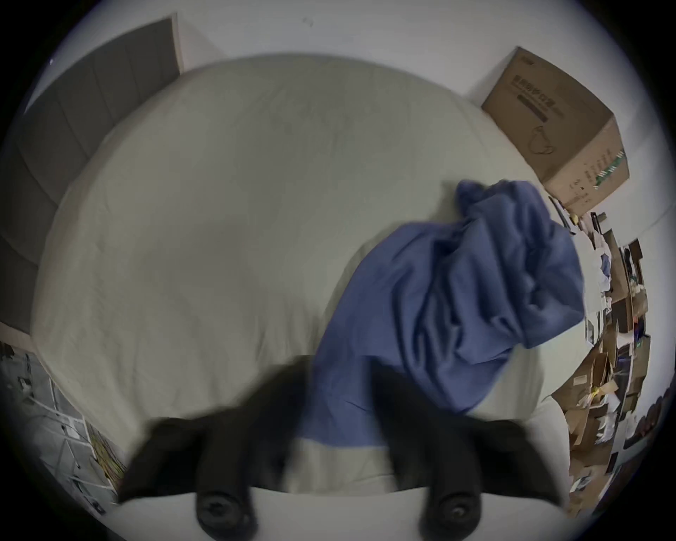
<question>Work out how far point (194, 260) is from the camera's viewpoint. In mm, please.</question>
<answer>155 millimeters</answer>
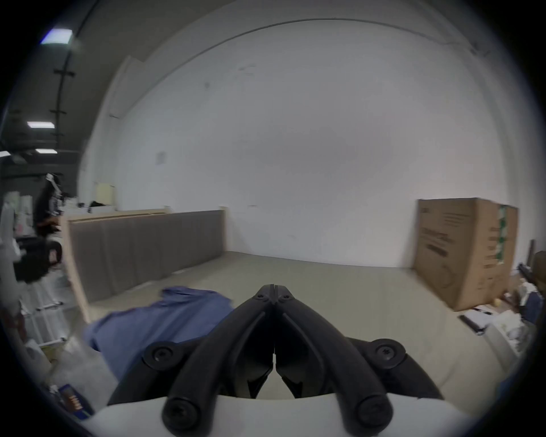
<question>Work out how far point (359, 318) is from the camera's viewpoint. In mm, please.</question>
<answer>477 millimeters</answer>
